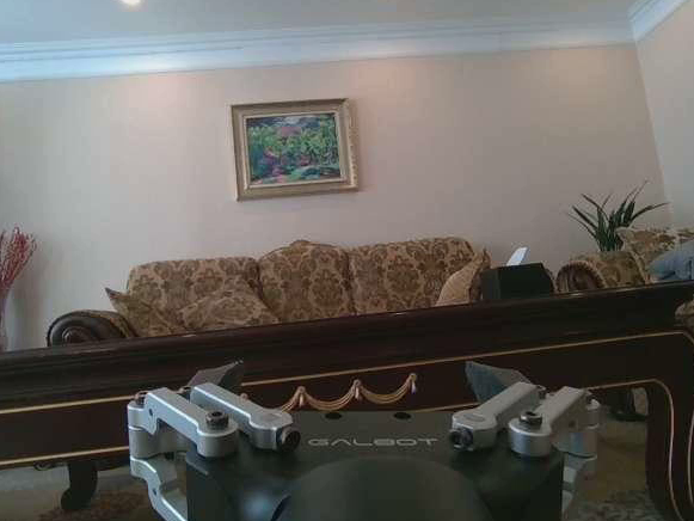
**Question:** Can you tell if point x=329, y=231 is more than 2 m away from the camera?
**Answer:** Yes

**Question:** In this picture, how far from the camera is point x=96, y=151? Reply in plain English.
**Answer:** The depth at point x=96, y=151 is 2.90 m.

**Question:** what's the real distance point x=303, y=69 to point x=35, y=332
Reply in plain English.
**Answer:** The direct distance between point x=303, y=69 and point x=35, y=332 works out to 2.36 m.

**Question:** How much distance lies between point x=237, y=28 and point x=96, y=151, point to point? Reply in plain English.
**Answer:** Point x=237, y=28 and point x=96, y=151 are 1.21 m apart.

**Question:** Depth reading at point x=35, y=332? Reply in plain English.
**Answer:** The z-distance from the camera to point x=35, y=332 is 2.71 m.

